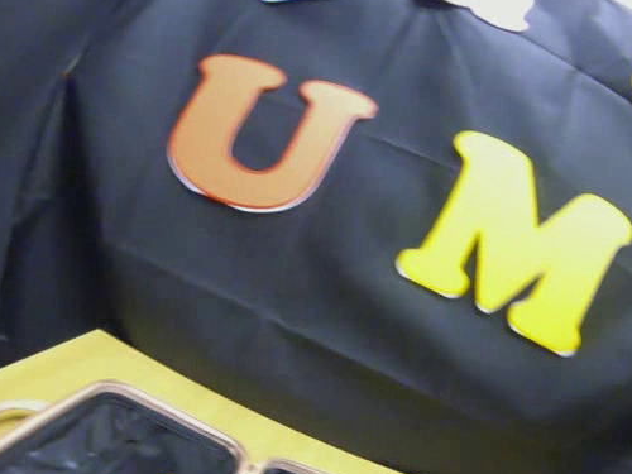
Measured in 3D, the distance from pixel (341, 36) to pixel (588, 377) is 731mm.
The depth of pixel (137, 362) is 551mm.
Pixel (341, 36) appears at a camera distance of 596mm.
